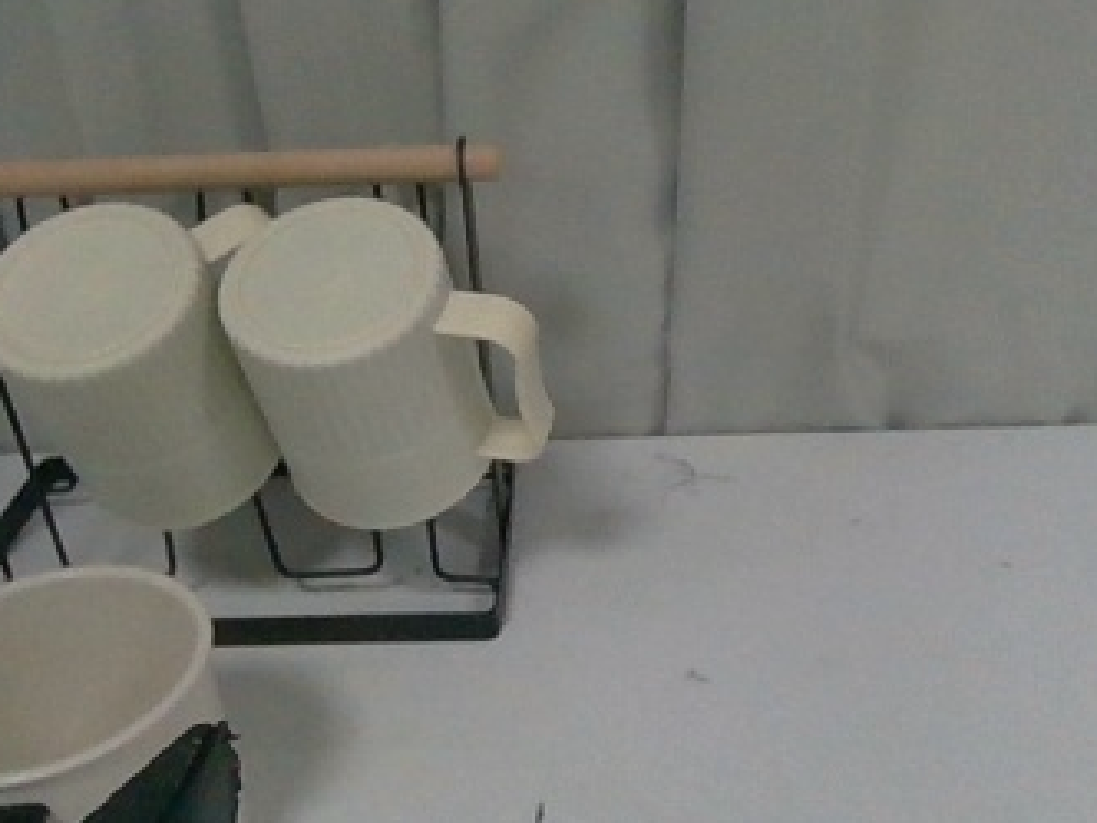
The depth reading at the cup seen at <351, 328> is 0.419 meters.
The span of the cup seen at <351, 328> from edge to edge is 0.089 meters.
